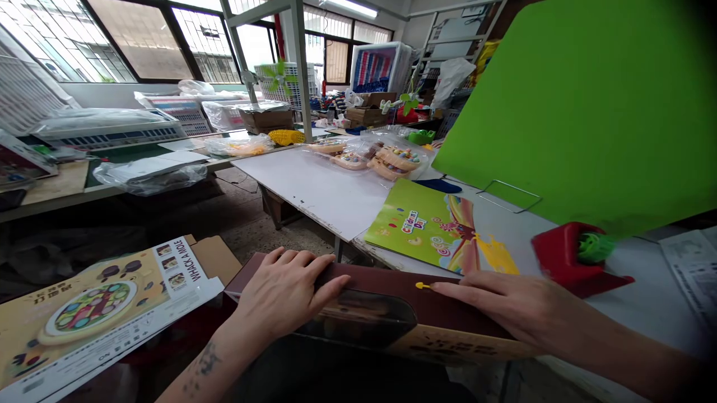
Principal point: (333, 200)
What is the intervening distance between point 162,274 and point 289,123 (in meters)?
1.346

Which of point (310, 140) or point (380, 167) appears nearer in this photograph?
point (380, 167)

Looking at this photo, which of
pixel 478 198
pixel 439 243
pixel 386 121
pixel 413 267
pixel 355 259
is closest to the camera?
pixel 413 267

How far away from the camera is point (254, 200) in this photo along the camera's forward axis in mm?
1674

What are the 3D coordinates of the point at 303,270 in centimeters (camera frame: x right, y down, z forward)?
(-3.7, 11.6, 21.8)

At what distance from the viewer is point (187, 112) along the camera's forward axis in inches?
102.61

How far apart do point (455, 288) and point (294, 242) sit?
1.180 m

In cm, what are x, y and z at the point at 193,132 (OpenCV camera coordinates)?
(-238.3, -153.3, 296.9)

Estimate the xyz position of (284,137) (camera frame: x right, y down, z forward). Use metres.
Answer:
(-0.298, -0.511, 1.062)

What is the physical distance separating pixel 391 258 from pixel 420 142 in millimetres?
1100

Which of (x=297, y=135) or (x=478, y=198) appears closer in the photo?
(x=478, y=198)

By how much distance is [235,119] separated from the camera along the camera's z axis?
1.829m

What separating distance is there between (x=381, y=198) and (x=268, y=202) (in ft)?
2.535

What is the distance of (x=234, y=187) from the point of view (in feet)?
6.246

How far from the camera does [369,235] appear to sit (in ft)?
1.544

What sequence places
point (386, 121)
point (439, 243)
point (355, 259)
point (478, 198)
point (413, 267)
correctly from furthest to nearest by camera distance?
point (386, 121)
point (355, 259)
point (478, 198)
point (439, 243)
point (413, 267)

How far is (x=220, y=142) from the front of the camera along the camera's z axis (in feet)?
3.234

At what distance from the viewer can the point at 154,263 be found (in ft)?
1.925

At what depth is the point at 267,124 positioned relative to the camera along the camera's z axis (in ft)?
3.920

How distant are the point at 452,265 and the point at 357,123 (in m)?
1.476

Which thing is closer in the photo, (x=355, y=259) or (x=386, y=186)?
(x=386, y=186)

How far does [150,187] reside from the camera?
0.718 meters

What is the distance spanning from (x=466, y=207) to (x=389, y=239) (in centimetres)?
34.5
